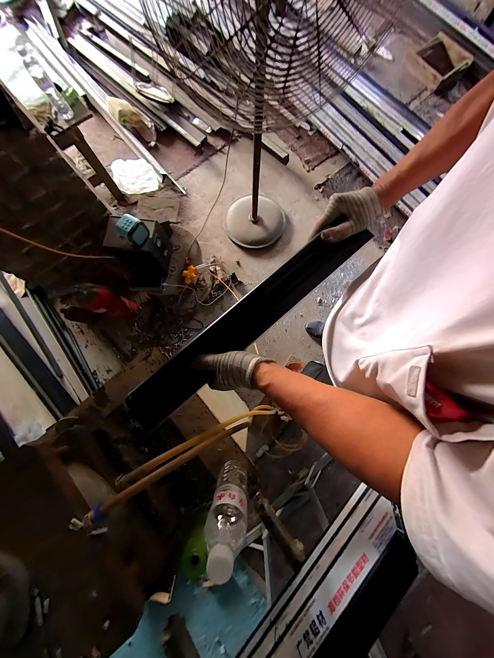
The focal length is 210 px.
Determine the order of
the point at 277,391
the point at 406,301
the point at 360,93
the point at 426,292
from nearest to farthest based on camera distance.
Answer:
the point at 426,292 → the point at 406,301 → the point at 277,391 → the point at 360,93

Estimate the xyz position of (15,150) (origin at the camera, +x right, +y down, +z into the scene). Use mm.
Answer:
(-702, -543, 644)

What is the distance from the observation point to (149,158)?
153.5cm

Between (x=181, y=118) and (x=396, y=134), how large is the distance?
5.247 ft

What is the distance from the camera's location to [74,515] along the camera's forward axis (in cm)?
22.5

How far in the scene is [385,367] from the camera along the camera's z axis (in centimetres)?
20.2

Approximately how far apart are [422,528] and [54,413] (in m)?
1.789

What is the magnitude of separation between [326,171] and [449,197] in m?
1.827

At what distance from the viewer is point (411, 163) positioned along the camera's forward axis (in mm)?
357

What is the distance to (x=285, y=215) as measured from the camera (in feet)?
4.961

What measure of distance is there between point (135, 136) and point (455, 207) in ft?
7.342

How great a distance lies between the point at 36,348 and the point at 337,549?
6.363 ft

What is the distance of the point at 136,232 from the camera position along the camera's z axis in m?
0.802

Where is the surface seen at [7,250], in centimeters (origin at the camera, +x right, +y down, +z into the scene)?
(-94.6, -31.0, 83.9)

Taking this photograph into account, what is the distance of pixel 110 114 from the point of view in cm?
164.3

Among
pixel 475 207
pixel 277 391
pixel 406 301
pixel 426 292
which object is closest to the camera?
pixel 475 207

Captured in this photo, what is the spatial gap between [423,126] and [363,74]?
0.609 metres

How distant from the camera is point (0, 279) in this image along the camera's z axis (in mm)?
1377

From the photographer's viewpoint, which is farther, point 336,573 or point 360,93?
point 360,93

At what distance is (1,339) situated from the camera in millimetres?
1372

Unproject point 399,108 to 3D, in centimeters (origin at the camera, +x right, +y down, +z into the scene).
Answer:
(120.4, -175.1, 168.3)

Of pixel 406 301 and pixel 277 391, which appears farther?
pixel 277 391
